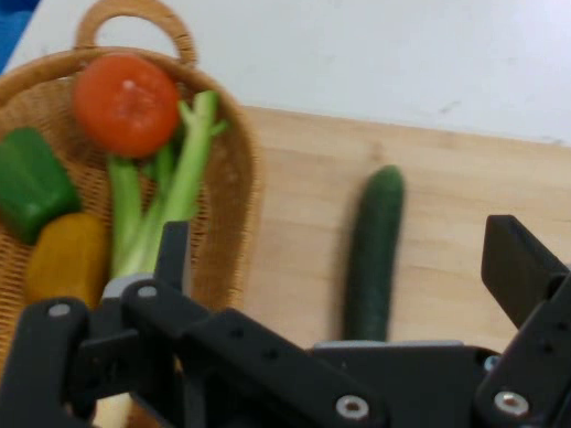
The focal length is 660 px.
(1) Seen by the camera, which item is not farther right, the dark green cucumber or the tomato at pixel (127, 99)?
[1] the dark green cucumber
[2] the tomato
Solution: 2
(2) If the photo is trimmed a little at a time from the top, which of the tomato at pixel (127, 99) or the dark green cucumber gets cut off first?
[1] the tomato
[2] the dark green cucumber
Solution: 1
(3) If you traced a finger across the picture starting from its right side, would it hit the dark green cucumber after the tomato at pixel (127, 99)?
[1] no
[2] yes
Solution: 1
(4) Would turning the camera right swing it toward or away from the wooden cutting board at pixel (464, 179)?
[1] toward
[2] away from
Solution: 1
